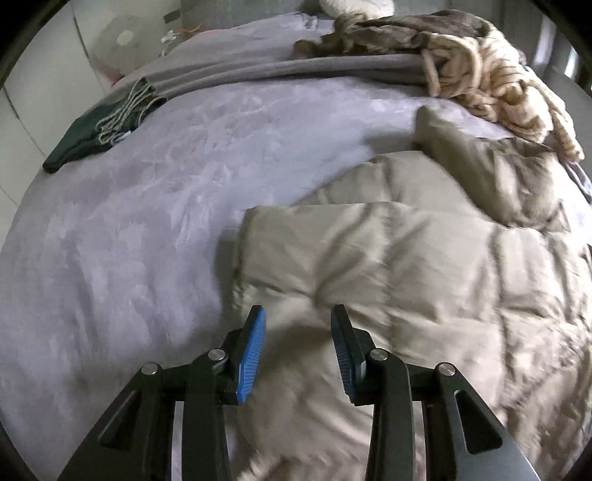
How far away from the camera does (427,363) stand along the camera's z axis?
10.2 cm

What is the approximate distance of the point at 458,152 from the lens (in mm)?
156

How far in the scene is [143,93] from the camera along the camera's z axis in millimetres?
322

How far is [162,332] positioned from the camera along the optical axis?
14.8 cm

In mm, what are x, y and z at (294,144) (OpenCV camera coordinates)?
(-4, -119, 232)

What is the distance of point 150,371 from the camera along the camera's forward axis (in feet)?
0.20

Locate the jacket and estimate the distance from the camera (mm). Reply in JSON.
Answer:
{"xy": [425, 278], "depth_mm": 123}

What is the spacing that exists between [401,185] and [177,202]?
0.683 ft

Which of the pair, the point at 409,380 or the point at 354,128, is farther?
the point at 354,128

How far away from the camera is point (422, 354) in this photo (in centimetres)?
10.5

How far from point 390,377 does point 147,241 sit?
0.722ft

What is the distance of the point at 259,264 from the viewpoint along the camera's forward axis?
0.14 metres

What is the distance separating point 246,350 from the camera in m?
0.08

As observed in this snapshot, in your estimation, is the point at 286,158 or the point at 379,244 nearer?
the point at 379,244

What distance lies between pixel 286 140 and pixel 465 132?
198 millimetres

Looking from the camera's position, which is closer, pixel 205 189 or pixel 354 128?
pixel 205 189

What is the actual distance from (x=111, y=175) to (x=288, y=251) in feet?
1.00

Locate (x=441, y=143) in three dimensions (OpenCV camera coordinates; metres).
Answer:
(0.137, -0.103, 0.165)
